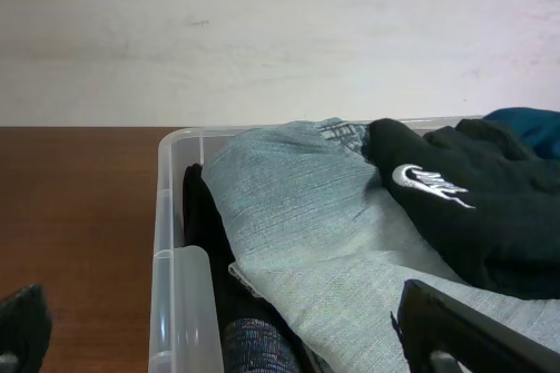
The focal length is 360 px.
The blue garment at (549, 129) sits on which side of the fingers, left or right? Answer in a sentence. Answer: To grasp the blue garment at (549, 129), the jaws have to slide right.
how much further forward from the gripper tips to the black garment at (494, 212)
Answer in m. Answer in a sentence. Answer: The approach-axis offset between the TCP and the black garment at (494, 212) is 0.066 meters.
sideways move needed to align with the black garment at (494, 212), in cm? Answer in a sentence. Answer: Measured left/right from the fingertips, the black garment at (494, 212) sits 12.0 centimeters right.
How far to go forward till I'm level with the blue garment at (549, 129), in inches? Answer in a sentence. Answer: Looking down the gripper's axis, the fingertips are behind the blue garment at (549, 129) by 7.6 inches.
